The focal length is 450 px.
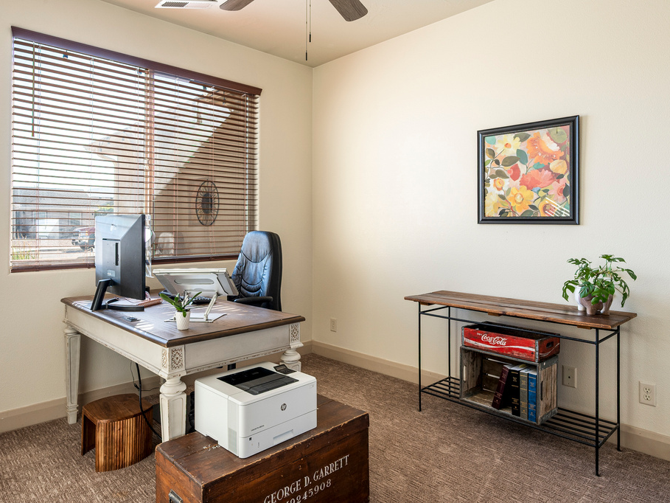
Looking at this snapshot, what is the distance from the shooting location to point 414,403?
3194 millimetres

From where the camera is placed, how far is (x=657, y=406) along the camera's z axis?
2479mm

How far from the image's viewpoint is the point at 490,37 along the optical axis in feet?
10.1

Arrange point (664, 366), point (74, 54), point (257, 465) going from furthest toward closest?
point (74, 54) > point (664, 366) > point (257, 465)

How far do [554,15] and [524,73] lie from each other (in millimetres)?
352

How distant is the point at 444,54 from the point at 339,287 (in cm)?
214

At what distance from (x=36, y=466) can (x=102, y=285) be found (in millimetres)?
991

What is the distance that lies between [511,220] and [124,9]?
306 cm

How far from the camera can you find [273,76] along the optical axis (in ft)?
13.5

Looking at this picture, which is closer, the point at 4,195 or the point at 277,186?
the point at 4,195

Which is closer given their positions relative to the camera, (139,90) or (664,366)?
(664,366)

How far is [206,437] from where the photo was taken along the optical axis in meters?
1.80

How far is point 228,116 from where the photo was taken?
151 inches

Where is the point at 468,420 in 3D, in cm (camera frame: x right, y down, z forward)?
(87, 110, 293)

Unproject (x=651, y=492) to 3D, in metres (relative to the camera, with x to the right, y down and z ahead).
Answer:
(1.48, 1.13, 2.13)

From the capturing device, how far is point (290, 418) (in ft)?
5.78

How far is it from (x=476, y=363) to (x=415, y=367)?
777 mm

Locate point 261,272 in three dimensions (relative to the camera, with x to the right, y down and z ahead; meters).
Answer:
(-0.55, 0.15, 3.29)

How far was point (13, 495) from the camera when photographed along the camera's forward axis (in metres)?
2.07

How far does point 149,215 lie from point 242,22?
163cm

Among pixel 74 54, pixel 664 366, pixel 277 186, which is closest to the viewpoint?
pixel 664 366

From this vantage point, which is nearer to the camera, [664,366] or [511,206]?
[664,366]

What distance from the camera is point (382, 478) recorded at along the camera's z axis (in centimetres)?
226
